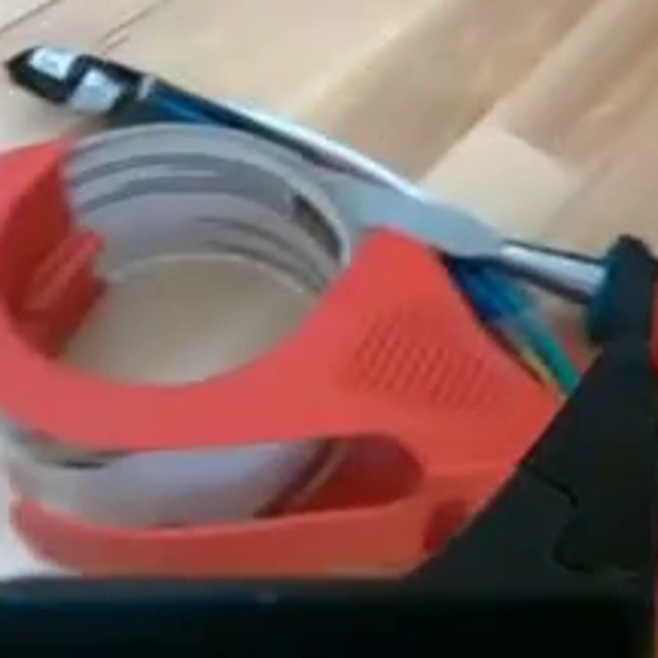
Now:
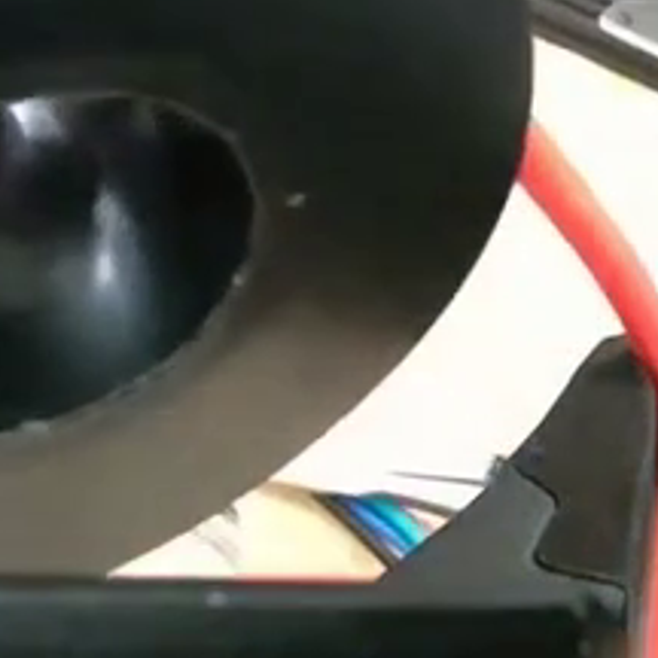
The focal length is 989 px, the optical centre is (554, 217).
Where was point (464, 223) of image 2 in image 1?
moved
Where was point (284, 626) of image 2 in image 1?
on the gripper
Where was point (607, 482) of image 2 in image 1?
on the gripper
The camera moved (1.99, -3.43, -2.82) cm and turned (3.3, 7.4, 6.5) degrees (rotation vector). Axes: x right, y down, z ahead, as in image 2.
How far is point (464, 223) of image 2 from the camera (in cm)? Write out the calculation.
Match in image 1: it moved, so can't triangulate
Depth: about 8.6 cm
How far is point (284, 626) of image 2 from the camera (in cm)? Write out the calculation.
Match in image 1: it moves with the camera, so can't triangulate
Depth: about 3.4 cm
